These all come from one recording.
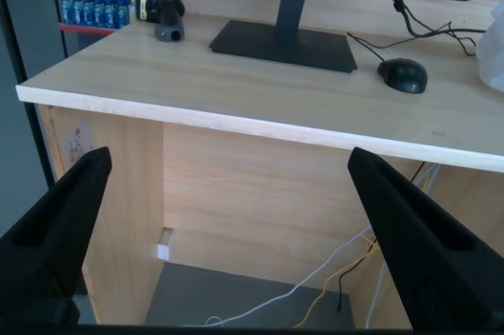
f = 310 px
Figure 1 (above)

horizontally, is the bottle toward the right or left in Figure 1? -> left
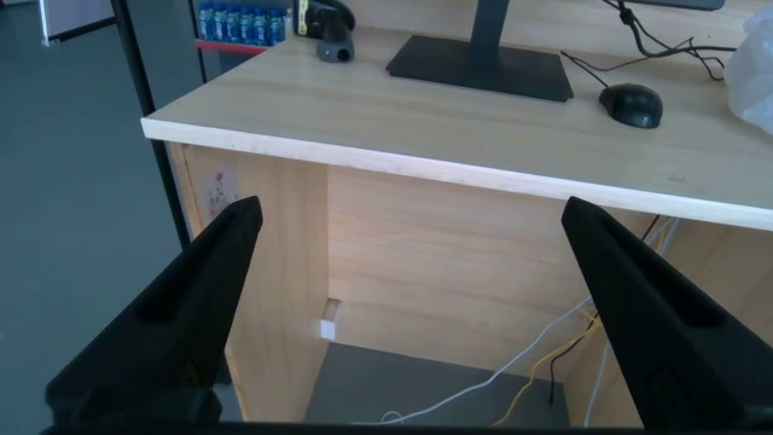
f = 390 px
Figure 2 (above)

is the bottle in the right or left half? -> left
